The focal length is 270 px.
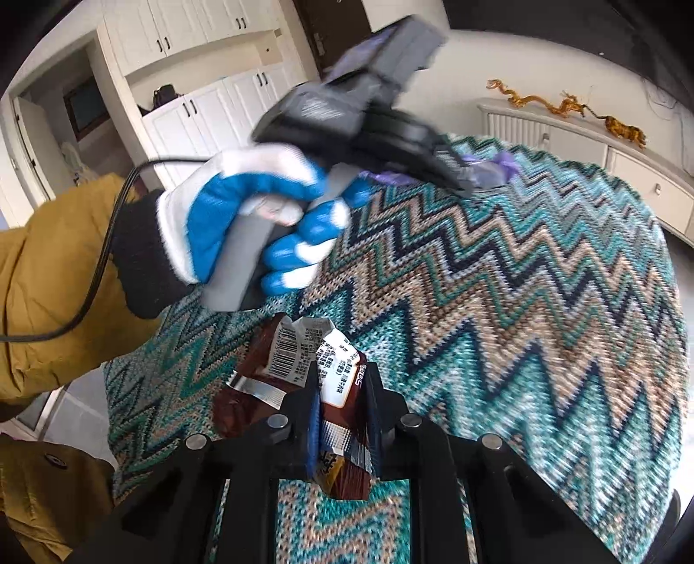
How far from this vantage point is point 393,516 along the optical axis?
8.8 cm

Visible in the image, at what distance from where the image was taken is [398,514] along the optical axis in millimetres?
88

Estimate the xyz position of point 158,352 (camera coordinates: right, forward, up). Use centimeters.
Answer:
(-16.4, 19.5, -4.5)

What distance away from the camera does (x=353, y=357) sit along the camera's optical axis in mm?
120

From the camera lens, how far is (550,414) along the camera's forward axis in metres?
0.094

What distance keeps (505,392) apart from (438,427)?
64mm

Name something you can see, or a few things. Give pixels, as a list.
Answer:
- brown snack packet (304, 360)

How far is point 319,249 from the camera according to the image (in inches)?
5.66

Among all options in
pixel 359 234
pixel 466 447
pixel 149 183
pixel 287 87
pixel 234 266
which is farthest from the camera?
pixel 287 87

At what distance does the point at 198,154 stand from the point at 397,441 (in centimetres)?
212.5

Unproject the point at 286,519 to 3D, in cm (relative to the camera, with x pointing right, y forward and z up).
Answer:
(-2.7, 9.6, -10.6)

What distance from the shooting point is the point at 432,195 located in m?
0.241

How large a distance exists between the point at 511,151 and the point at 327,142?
0.337 metres

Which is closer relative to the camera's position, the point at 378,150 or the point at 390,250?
the point at 378,150

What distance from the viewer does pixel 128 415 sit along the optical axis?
156 mm

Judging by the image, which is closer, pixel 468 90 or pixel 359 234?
pixel 359 234

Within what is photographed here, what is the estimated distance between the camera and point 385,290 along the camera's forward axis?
175 mm

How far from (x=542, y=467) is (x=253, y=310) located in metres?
0.210
